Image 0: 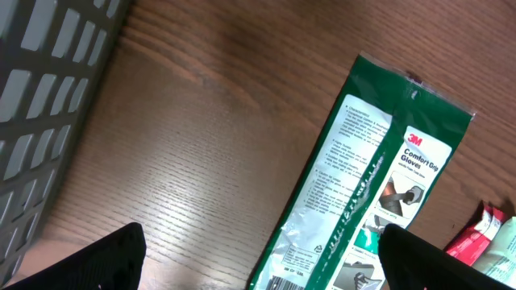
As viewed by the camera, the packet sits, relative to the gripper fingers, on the right.
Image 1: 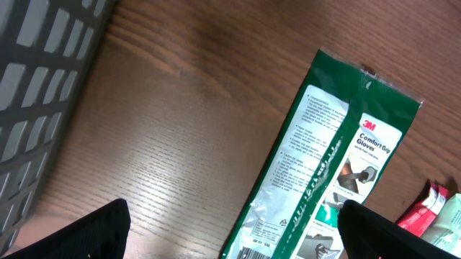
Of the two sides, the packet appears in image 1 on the right.
